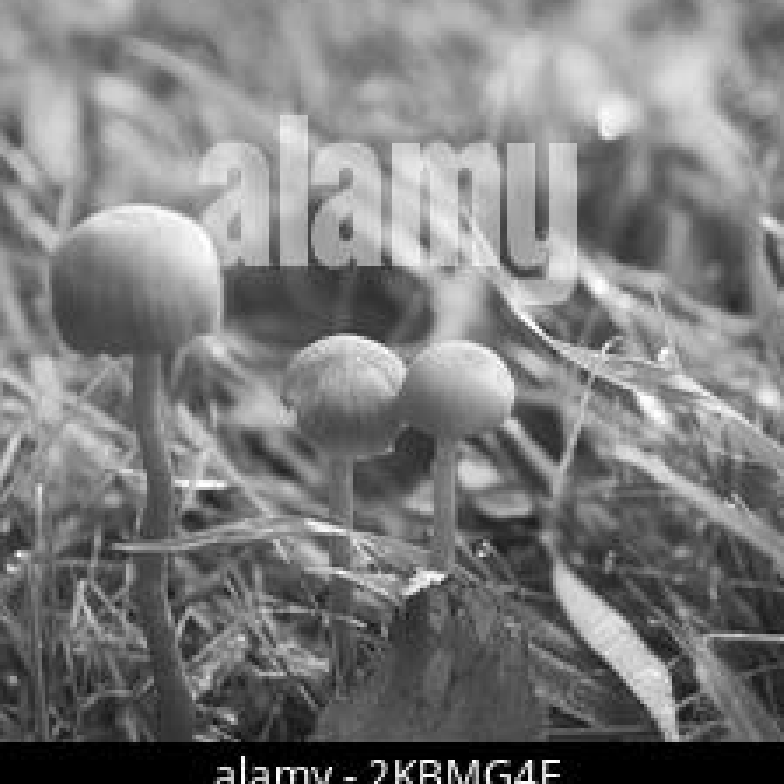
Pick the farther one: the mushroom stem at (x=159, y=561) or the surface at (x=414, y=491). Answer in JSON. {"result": "surface at (x=414, y=491)"}
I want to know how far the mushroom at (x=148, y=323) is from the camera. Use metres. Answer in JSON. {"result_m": 0.263}
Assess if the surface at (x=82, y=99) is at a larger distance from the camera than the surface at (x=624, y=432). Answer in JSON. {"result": true}
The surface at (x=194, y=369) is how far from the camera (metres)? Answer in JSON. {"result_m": 0.340}
